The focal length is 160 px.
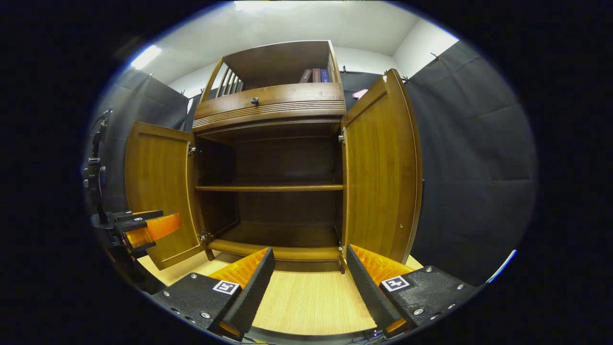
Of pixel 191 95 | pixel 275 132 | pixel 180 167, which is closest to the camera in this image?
pixel 180 167

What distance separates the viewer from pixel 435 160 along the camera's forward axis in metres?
0.733

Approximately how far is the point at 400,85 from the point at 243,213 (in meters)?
0.926

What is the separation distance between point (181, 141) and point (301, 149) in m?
0.567

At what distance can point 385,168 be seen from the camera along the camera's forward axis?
0.212m

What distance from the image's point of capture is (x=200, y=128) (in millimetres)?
434

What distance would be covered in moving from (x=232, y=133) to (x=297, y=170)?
1.272 feet

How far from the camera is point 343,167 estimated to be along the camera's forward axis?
1.460ft

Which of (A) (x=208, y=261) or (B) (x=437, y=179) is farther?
(B) (x=437, y=179)

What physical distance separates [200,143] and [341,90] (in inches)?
22.09

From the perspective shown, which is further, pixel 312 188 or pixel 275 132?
pixel 275 132

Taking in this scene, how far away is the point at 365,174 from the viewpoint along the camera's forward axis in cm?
29.8

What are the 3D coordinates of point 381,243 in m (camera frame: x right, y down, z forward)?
(0.123, 0.126, 0.210)

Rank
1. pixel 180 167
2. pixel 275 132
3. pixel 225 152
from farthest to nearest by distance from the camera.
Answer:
pixel 225 152, pixel 275 132, pixel 180 167

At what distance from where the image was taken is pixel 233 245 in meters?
0.501

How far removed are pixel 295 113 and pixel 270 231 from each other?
0.606 meters

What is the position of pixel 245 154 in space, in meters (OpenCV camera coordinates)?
(-0.346, -0.140, 0.797)

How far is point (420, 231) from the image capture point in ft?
2.574

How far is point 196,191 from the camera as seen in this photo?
0.461 meters

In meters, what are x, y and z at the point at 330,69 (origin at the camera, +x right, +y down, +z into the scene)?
(0.112, -0.589, 0.568)

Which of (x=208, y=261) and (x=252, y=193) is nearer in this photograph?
(x=208, y=261)

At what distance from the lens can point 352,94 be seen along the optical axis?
938 mm

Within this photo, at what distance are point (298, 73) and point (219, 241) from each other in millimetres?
1108
